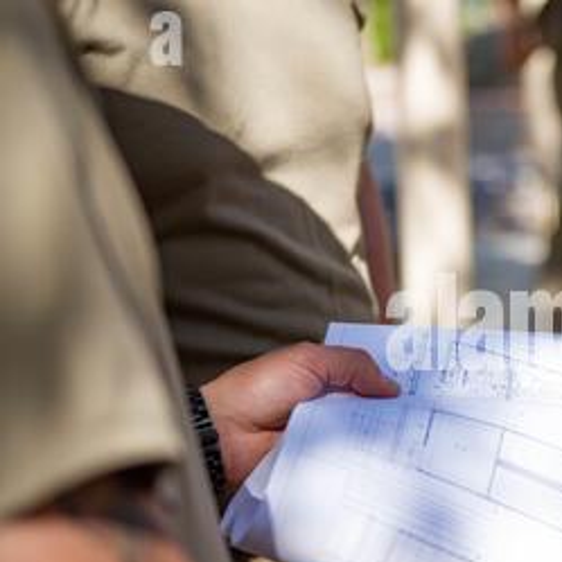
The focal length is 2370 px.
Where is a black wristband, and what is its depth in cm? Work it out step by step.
Location: (208, 443)
Edge pixels: (192, 389), (224, 502)
Size in pixels = sqrt((224 - 192)**2 + (502 - 389)**2) = 117 px
True size ~ 8.4 cm
Distance = focal length * true size / size in pixels = 2370 * 8.4 / 117 = 170.2 cm
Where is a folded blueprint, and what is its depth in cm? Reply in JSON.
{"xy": [513, 493], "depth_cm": 157.7}
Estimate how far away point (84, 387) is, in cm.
120.4
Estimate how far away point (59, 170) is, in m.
1.208
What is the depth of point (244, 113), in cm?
188.7
